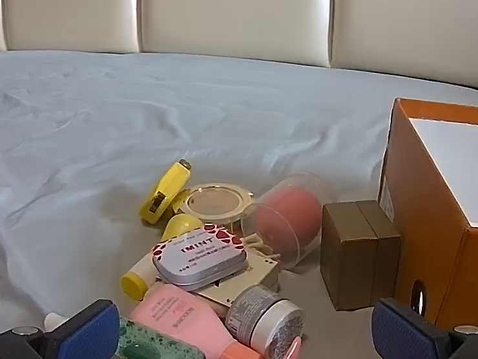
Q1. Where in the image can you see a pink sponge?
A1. (287,219)

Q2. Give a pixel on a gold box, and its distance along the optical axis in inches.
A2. (360,255), 12 inches

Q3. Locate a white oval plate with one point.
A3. Not in view.

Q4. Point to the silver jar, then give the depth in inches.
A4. (264,321), 10 inches

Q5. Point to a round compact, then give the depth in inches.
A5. (212,201), 16 inches

